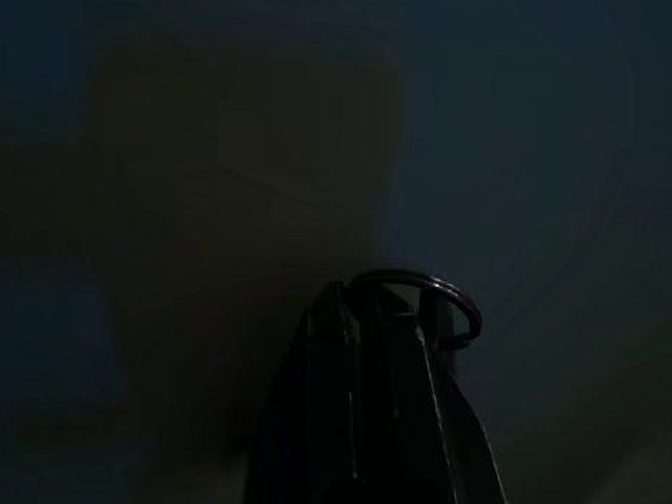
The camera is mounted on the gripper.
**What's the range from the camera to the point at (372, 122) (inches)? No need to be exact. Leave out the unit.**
4

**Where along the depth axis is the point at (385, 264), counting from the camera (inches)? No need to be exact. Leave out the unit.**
4

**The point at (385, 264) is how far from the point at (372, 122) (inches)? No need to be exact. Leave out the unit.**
1

